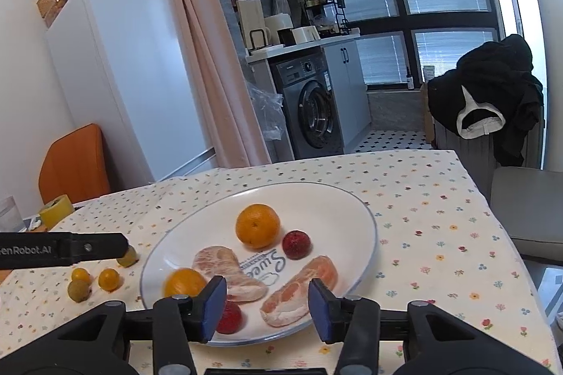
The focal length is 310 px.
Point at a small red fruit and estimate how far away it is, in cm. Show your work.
Pixel: (297, 245)
Opposite edges: (293, 230), (300, 258)
Size in pixels = √((300 - 293)² + (258 - 230)²) = 29 px
True size ≈ 2.5 cm
Depth = focal length · true size / size in pixels = 310 · 2.5 / 29 = 26.7 cm
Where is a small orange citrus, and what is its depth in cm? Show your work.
Pixel: (258, 223)
Opposite edges: (237, 236), (278, 216)
Size in pixels = √((278 - 237)² + (236 - 216)²) = 46 px
True size ≈ 4.3 cm
Depth = focal length · true size / size in pixels = 310 · 4.3 / 46 = 29.0 cm
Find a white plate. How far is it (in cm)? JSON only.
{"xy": [340, 226], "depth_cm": 26.9}
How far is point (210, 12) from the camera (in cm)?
107.1
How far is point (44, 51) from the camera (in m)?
1.03
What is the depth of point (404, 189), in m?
0.33
